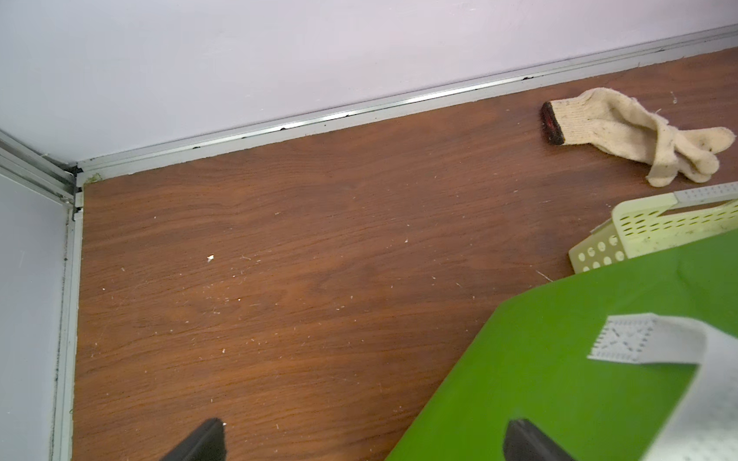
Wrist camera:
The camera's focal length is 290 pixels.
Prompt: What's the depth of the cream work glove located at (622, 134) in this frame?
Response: 40.0 cm

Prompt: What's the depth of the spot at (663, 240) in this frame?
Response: 35.6 cm

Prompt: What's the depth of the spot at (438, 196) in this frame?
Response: 38.4 cm

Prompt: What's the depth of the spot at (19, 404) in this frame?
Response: 28.9 cm

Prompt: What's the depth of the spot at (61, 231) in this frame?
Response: 37.5 cm

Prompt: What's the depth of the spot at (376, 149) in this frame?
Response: 41.2 cm

